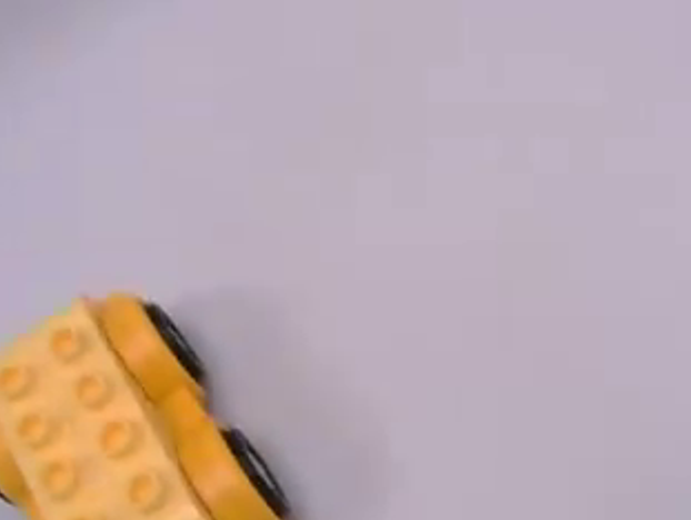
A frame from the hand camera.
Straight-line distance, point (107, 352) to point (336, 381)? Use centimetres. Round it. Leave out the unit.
6
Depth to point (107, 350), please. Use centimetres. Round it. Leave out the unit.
23
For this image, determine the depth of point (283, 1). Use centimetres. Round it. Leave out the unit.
34
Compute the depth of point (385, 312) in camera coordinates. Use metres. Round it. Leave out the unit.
0.26
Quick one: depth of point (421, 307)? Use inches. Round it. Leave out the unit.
10
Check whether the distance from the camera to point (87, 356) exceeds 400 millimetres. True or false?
False.
